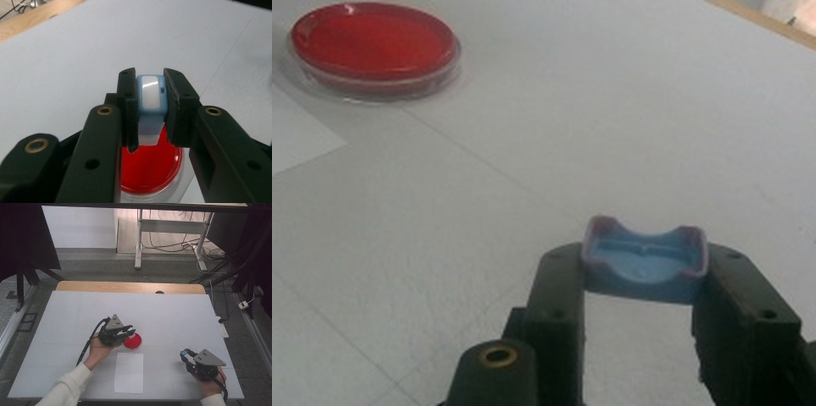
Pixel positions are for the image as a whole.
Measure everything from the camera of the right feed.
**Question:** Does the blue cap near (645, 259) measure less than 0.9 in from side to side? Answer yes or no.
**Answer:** yes

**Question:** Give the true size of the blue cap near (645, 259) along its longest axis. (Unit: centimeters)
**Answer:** approximately 2.3 cm

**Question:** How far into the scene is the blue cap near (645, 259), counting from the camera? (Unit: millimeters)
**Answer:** approximately 85 mm

